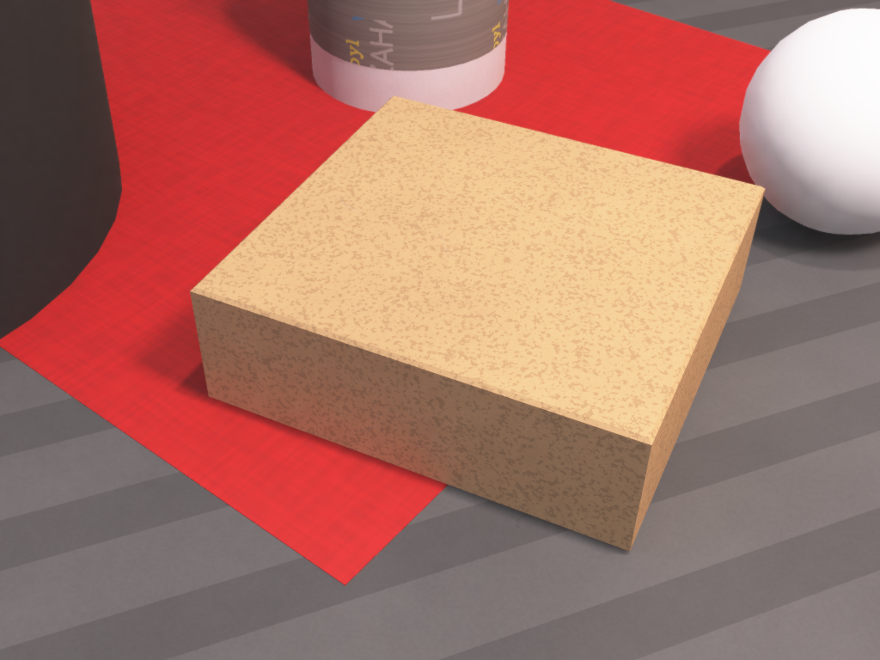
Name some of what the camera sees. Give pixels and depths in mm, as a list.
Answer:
- box (485, 310): 214 mm

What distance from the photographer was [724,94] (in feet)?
1.137

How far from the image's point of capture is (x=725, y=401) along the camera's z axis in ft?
0.789

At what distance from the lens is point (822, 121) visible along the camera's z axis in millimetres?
254

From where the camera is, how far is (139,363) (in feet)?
0.811

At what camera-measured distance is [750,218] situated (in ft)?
0.788

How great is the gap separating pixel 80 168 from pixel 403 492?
0.381ft

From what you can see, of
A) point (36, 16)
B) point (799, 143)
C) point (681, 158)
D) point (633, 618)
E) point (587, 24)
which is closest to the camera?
point (633, 618)

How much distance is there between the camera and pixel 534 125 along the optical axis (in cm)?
33.0

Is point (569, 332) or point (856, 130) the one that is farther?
point (856, 130)

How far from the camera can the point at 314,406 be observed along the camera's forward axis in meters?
0.224

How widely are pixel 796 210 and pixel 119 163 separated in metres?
0.185

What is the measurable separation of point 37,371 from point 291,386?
6.5 cm

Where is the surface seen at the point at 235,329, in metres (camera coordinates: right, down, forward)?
(-0.042, 0.000, 0.220)

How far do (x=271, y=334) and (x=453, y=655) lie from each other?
0.235 ft

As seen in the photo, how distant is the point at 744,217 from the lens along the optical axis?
239 mm

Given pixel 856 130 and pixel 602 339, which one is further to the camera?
pixel 856 130

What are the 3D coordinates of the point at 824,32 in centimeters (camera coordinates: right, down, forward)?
(9.3, -7.2, 26.1)
